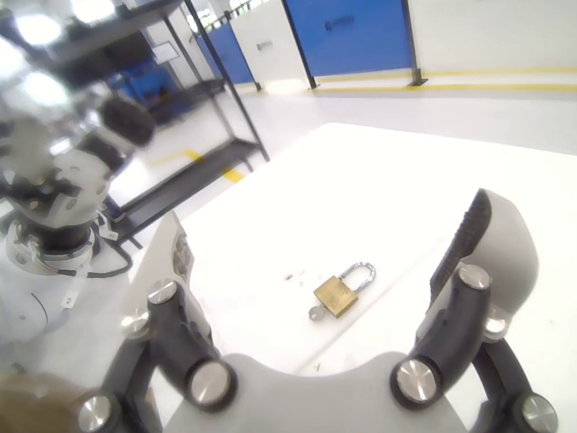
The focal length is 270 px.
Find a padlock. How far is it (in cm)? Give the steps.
Pixel: (334, 296)
Edges: (310, 319), (370, 263)
Apparent size = √((370 - 310)² + (319 - 263)²) = 82 px
True size ≈ 9.7 cm
Distance from the camera = focal length · true size / apparent size = 270 · 9.7 / 82 = 31.9 cm
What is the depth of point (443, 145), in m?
0.490
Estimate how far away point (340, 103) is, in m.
2.693
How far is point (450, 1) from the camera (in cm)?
183.5
